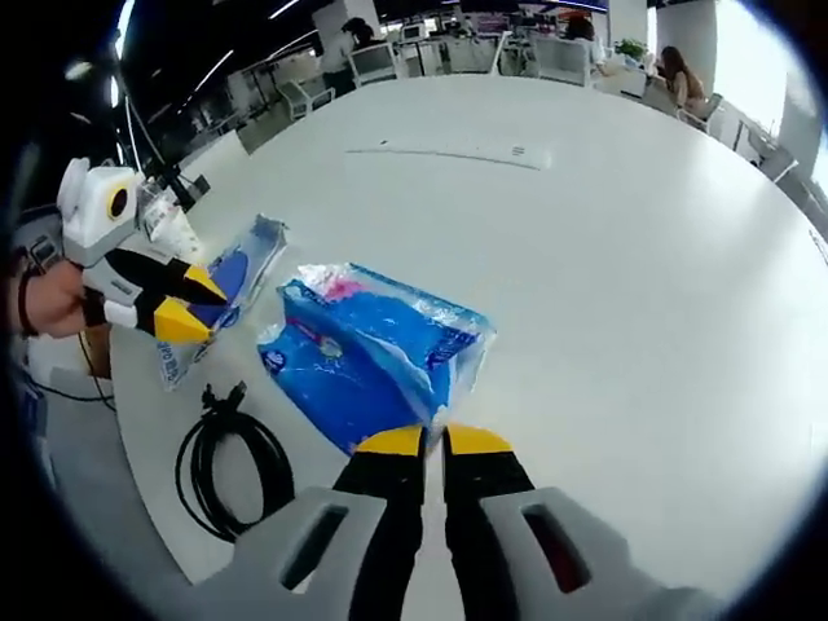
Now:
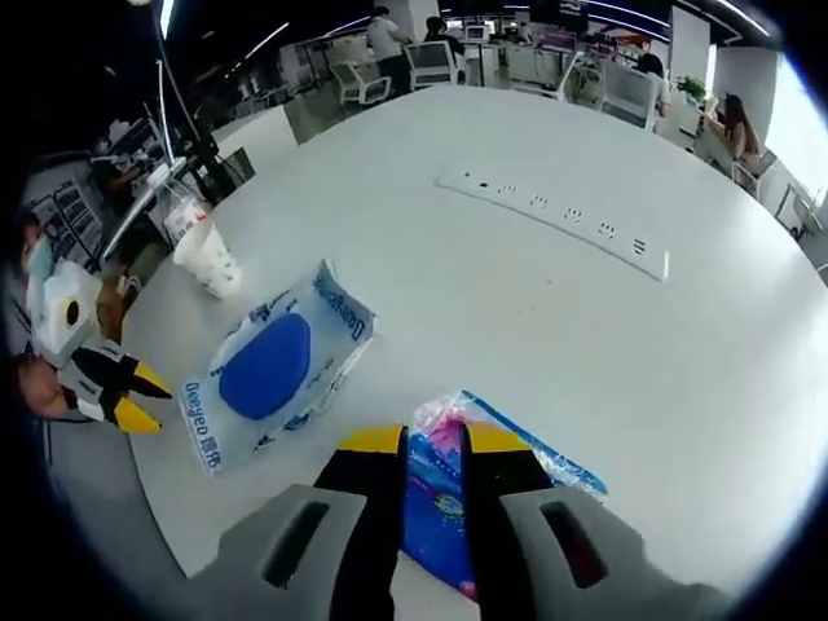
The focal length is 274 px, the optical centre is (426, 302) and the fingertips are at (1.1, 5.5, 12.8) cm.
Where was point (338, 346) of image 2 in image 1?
[263, 259]
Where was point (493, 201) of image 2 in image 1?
[401, 151]
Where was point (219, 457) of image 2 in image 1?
[177, 371]
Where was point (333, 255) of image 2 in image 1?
[268, 213]
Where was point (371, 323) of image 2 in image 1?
[282, 232]
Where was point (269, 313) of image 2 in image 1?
[221, 260]
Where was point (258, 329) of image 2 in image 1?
[213, 272]
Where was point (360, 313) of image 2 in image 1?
[274, 228]
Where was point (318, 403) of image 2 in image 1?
[246, 298]
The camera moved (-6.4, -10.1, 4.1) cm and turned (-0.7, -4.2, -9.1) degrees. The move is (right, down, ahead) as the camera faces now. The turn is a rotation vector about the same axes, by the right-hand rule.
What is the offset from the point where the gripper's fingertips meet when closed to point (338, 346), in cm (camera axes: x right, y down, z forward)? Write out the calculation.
Match in image 1: (263, 259)
Lens distortion: too large to triangulate
Depth by eye ≈ 19.6 cm
Right of the camera ≈ -6.6 cm
Down from the camera ≈ 3.3 cm
From the fingertips = (right, down, depth) - fingertips = (-6.6, 3.3, 19.6) - (1.1, 5.5, 12.8) = (-7.7, -2.2, 6.8) cm
If I closed now, would that point be between the fingertips? no
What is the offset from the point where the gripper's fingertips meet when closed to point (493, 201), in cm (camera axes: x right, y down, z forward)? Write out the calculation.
Match in image 1: (401, 151)
Lens distortion: too large to triangulate
Depth by eye ≈ 28.9 cm
Right of the camera ≈ 7.6 cm
Down from the camera ≈ -11.5 cm
From the fingertips = (right, down, depth) - fingertips = (7.6, -11.5, 28.9) - (1.1, 5.5, 12.8) = (6.5, -17.0, 16.1) cm
If I closed now, would that point be between the fingertips? no
